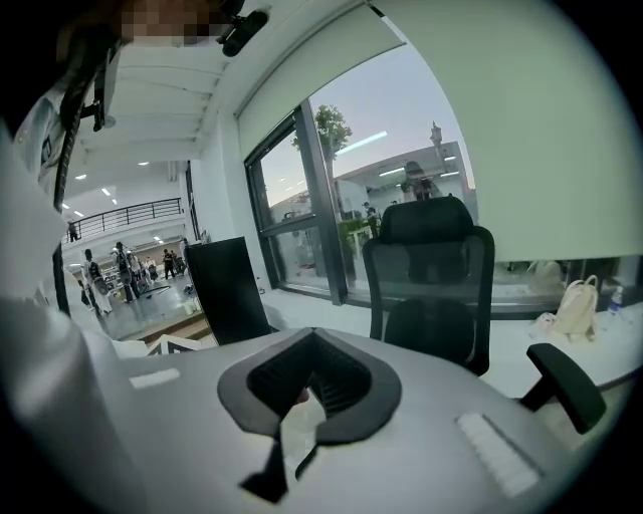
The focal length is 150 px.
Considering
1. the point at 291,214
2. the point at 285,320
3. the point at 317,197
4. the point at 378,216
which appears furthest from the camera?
the point at 291,214

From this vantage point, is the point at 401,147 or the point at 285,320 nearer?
the point at 401,147

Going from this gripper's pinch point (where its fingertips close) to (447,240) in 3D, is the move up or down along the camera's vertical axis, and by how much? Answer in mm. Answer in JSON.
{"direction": "up", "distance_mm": 103}

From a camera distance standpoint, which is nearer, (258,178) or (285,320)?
(285,320)

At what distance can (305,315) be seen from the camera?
1090mm

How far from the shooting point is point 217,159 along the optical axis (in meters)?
1.407

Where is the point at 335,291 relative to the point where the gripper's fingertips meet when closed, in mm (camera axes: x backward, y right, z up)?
(-1013, 128, -233)

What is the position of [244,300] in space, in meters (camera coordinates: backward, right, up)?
(-0.984, -0.523, -0.332)

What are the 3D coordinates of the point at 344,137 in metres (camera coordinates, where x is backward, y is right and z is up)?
(-0.821, 0.160, 0.744)

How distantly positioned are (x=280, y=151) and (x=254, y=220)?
2.608ft

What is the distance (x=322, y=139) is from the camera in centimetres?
92.2

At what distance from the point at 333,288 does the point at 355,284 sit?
0.575 ft

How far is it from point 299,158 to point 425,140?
0.867 meters

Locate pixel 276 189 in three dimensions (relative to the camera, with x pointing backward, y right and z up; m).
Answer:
(-1.351, -0.400, 0.613)

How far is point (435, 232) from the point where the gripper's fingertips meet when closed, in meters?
0.602

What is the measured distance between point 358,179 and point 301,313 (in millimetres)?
1033

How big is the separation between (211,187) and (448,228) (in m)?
2.433

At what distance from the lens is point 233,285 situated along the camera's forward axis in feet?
3.046

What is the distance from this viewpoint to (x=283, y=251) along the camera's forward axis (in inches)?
63.19

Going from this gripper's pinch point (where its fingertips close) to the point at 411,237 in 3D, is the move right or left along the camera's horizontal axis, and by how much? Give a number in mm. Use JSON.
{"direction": "right", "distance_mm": 371}

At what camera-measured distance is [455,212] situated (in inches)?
16.98

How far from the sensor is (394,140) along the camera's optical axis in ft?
2.128

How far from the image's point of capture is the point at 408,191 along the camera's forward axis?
2.324 feet

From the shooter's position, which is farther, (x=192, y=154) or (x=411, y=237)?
(x=192, y=154)

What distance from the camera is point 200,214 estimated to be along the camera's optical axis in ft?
8.294

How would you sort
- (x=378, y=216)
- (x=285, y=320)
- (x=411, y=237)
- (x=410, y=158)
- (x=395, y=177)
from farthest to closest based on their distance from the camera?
1. (x=285, y=320)
2. (x=378, y=216)
3. (x=395, y=177)
4. (x=410, y=158)
5. (x=411, y=237)

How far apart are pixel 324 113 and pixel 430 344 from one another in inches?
54.69
